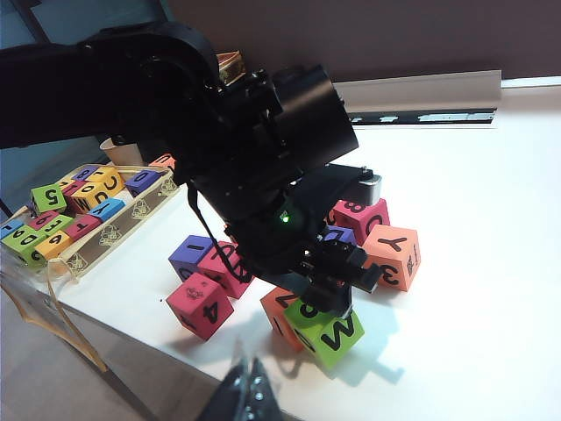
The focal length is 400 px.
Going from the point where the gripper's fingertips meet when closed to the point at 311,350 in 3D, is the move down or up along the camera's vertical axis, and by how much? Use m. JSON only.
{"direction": "down", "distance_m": 0.100}

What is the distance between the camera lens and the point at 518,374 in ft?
1.147

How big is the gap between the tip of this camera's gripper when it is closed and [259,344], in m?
0.378

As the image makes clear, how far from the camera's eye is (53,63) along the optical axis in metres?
0.212

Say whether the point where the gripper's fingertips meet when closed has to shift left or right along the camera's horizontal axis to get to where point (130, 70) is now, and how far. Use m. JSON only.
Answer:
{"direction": "left", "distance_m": 0.075}

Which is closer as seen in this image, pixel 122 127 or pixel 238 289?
pixel 122 127

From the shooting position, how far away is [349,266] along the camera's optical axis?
0.976 ft

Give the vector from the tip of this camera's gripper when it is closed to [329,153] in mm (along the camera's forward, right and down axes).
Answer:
(157, 37, -73)

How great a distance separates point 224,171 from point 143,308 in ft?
1.263

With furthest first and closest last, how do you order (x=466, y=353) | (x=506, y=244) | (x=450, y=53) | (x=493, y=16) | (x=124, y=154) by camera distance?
(x=124, y=154), (x=450, y=53), (x=493, y=16), (x=506, y=244), (x=466, y=353)

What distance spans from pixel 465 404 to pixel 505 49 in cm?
62.7

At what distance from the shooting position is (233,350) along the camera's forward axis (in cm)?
45.9

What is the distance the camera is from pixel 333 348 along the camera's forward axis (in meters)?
0.383

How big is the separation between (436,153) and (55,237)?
66.5cm

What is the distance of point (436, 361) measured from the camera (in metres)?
0.379

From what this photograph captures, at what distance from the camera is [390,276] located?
452mm

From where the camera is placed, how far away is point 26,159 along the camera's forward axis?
2.750m

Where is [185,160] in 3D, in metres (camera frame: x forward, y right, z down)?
(0.250, -0.063, -0.030)

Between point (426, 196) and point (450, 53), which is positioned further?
point (450, 53)

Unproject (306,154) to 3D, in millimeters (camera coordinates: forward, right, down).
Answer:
(250, 13, -34)

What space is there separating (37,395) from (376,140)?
1497 millimetres

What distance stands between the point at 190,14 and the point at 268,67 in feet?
0.795

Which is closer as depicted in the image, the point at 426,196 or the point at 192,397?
the point at 426,196

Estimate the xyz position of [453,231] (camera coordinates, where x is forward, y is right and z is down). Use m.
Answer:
(0.505, 0.212, 0.029)

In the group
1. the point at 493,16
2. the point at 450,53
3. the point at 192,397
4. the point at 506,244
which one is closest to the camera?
the point at 506,244

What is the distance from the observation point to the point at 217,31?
99.6 cm

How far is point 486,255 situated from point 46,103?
449 millimetres
